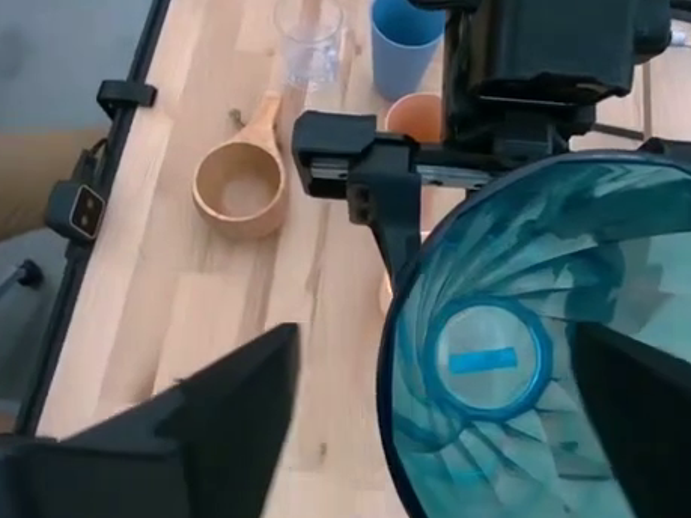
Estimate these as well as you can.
<question>Assess if the point at [44, 503] is at a larger distance from the camera than the point at [353, 425]. Write 1 for yes and 0 for no.</question>
<answer>0</answer>
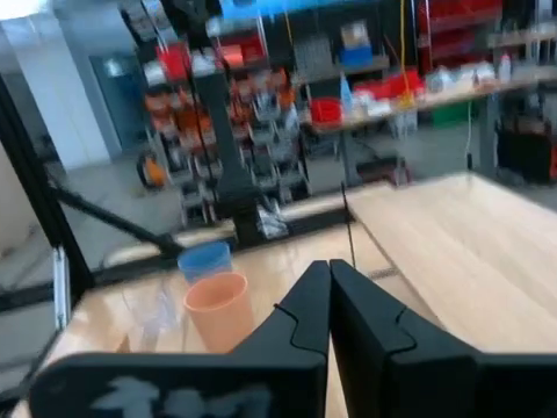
<question>Assess if the point at [395, 76] is at a larger distance from the camera than the point at [36, 76]. Write 1 for yes and 0 for no.</question>
<answer>0</answer>
